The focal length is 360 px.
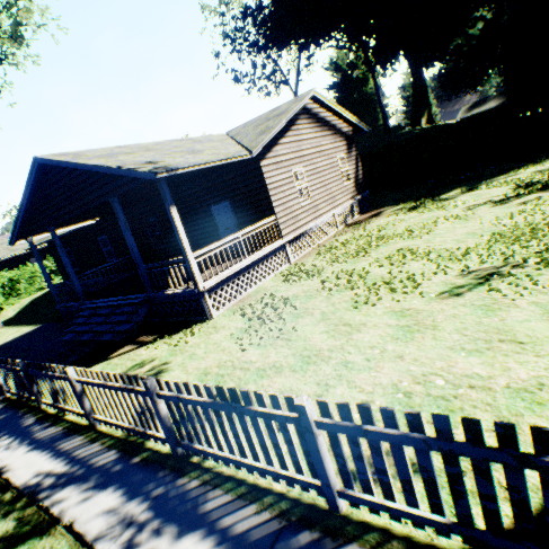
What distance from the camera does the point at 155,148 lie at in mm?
13815

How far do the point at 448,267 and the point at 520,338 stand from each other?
3753 millimetres

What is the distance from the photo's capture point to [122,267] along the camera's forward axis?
21.2m

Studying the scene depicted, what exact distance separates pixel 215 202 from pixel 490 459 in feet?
46.8

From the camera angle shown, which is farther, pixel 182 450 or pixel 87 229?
pixel 87 229

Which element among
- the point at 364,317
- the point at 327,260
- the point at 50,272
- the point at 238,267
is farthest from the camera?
the point at 50,272

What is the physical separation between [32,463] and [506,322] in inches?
326

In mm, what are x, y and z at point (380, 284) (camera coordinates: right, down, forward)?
(2609, 239, 9333)

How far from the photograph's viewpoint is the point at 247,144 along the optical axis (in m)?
13.8

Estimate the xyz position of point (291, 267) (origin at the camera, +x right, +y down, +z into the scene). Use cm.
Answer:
(59, -28, 1403)

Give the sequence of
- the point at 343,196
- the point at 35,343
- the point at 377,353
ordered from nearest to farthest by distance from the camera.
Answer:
the point at 377,353 → the point at 35,343 → the point at 343,196

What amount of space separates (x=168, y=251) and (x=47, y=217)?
5.95 metres

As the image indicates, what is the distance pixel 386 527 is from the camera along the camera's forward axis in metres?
3.46

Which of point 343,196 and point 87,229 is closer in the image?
point 343,196

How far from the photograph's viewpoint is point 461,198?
16.8 metres

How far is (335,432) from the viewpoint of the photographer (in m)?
3.35

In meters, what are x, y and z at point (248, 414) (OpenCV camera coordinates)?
(-0.30, 1.52, 3.94)

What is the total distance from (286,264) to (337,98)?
235 ft

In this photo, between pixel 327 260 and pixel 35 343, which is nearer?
pixel 327 260

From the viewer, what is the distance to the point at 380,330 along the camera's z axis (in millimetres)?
7152

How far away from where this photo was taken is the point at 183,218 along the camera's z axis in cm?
1697

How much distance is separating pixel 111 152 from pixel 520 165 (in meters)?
20.5

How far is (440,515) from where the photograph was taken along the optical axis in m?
3.13
